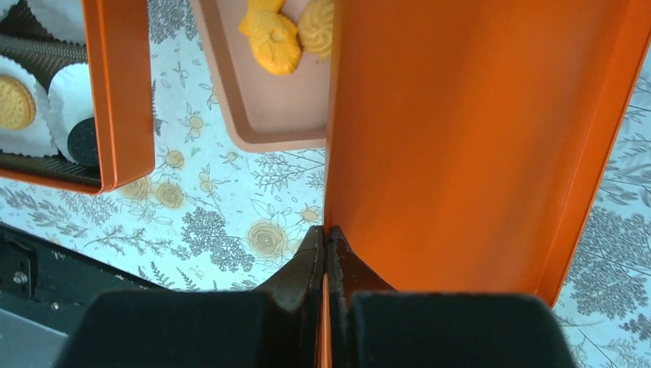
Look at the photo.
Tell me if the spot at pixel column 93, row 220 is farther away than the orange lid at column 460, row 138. yes
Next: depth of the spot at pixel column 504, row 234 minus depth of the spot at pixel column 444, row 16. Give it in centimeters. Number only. 6.5
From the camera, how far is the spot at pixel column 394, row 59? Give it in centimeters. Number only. 14.1
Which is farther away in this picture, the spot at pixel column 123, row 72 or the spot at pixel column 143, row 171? spot at pixel column 143, row 171
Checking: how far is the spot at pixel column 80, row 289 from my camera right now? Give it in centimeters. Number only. 38.9
